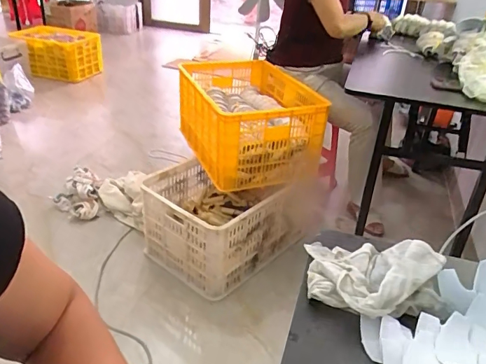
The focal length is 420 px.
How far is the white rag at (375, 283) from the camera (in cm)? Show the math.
Edge pixels: (307, 270), (444, 266)
Real size ≈ 16.5 cm
Size in the image = √((444 − 307)² + (270 − 266)²) = 137 px
Distance = focal length × real size / size in the image = 420 × 16.5 / 137 = 50.6 cm
